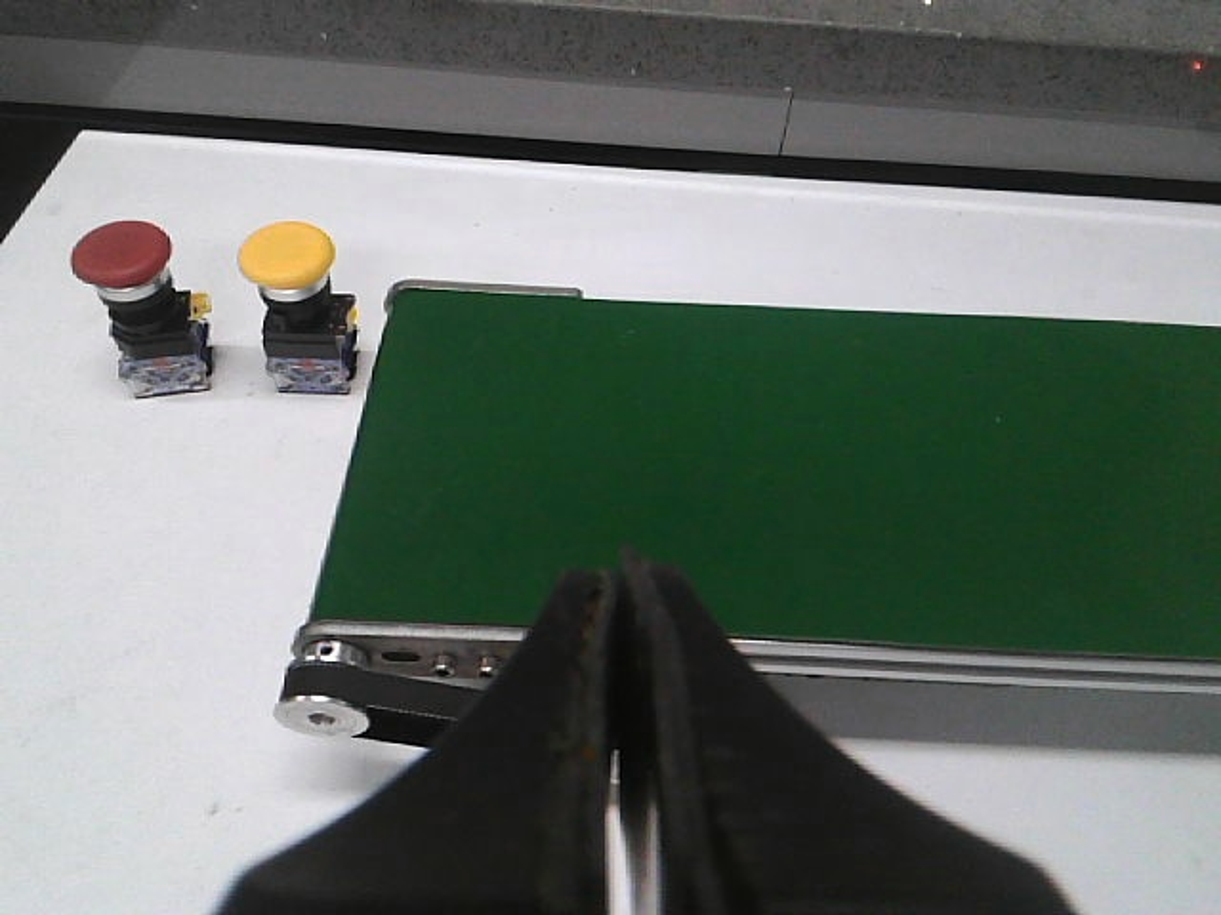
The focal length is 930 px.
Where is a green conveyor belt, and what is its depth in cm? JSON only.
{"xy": [930, 481], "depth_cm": 33.4}
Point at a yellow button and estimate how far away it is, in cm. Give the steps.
Position in the image: (287, 256)
Edge pixels: (239, 255), (334, 255)
Size in the image = 334 - 239 = 95 px
True size ≈ 3.8 cm
Depth = focal length * true size / size in the image = 930 * 3.8 / 95 = 37.2 cm
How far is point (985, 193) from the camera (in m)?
0.553
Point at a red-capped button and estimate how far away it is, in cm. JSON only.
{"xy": [121, 256], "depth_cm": 37.7}
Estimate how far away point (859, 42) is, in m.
0.488
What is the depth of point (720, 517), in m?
0.321
